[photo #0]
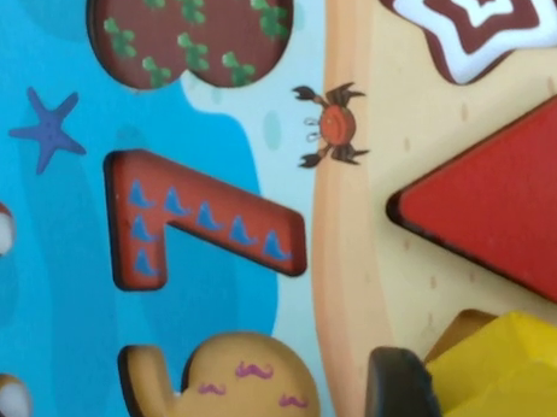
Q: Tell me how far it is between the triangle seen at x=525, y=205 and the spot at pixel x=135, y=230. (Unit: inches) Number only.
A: 2.8
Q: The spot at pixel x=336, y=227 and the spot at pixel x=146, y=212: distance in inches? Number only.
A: 1.5
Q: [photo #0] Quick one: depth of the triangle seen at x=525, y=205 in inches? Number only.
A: 4.8
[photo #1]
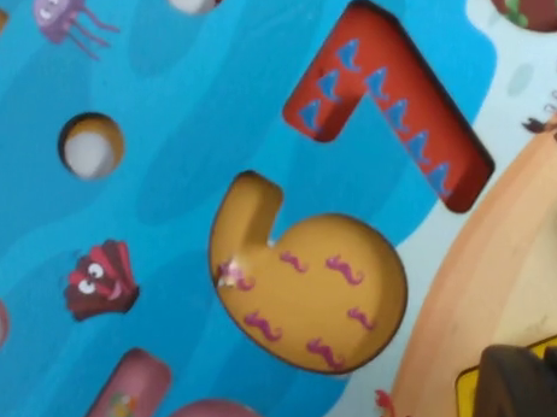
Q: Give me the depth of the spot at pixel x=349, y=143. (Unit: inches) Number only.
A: 5.4
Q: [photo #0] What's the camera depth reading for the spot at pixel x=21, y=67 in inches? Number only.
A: 5.6
